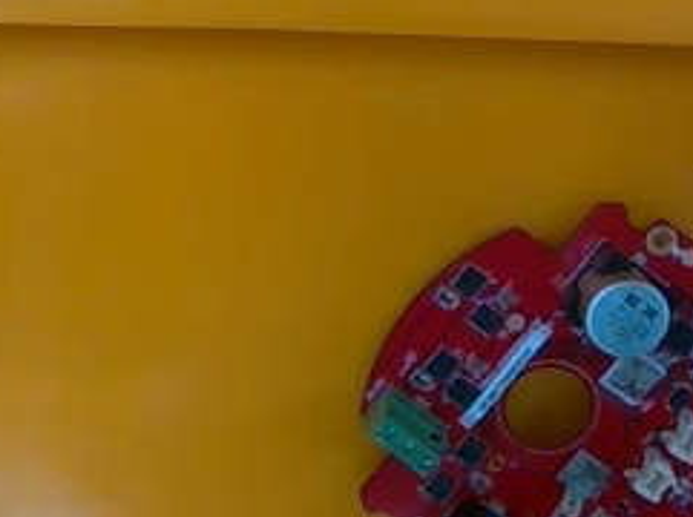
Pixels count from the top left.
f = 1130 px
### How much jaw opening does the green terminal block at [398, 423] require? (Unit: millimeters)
About 18mm

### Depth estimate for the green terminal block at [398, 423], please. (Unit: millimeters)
About 231mm

